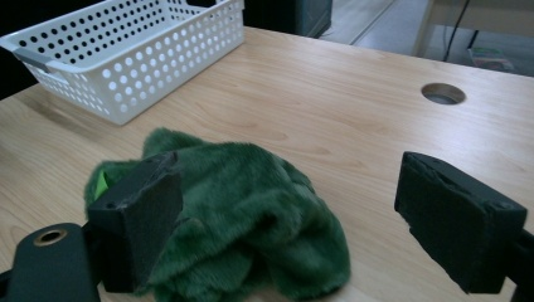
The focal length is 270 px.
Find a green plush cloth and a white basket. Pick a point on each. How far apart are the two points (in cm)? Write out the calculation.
Green plush cloth: at (252, 213), depth ≈ 16.5 cm
White basket: at (126, 50), depth ≈ 30.8 cm
Difference in the image plane ≈ 21.2 cm
Depth difference = 30.8 - 16.5 = 14.3 cm
Distance = √(difference in the image plane² + depth difference²) = √(21.2² + 14.3²) = 25.6 cm
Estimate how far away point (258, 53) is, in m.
0.456
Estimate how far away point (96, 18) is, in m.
0.441
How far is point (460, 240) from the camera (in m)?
0.068
